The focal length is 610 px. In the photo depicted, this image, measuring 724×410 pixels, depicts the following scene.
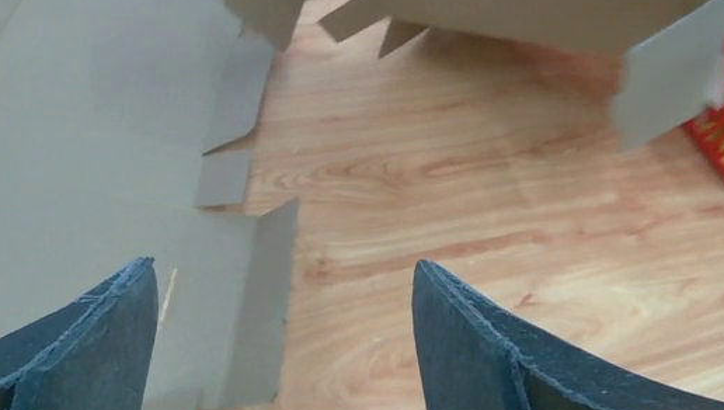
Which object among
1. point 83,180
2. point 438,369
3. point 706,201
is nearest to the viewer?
point 438,369

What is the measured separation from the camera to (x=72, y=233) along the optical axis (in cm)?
51.6

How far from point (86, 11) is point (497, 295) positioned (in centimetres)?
53.9

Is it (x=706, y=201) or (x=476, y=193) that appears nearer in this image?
(x=476, y=193)

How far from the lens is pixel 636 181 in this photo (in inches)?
27.70

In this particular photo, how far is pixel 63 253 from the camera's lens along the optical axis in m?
0.50

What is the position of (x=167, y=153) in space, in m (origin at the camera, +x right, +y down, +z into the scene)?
(-0.194, -0.051, 0.583)

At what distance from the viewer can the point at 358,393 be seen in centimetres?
50.6

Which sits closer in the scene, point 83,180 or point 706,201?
point 83,180

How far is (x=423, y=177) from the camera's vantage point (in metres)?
0.64

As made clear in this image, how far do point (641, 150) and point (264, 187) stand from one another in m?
0.44

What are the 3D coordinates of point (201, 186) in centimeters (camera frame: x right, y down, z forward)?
(-15.6, -1.8, 57.1)

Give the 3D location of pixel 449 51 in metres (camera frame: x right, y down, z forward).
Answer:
(0.104, -0.187, 0.753)

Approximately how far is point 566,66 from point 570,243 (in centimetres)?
26.0

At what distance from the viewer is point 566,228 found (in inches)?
25.47

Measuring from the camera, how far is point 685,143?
75.3cm

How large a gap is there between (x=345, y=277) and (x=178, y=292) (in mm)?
151

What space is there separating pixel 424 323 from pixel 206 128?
0.51m

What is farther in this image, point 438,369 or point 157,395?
point 157,395

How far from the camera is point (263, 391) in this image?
43.6 cm

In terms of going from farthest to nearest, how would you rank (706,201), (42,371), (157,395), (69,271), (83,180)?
(706,201), (83,180), (69,271), (157,395), (42,371)

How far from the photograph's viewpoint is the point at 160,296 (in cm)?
50.6

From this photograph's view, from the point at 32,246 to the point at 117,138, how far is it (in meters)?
0.14
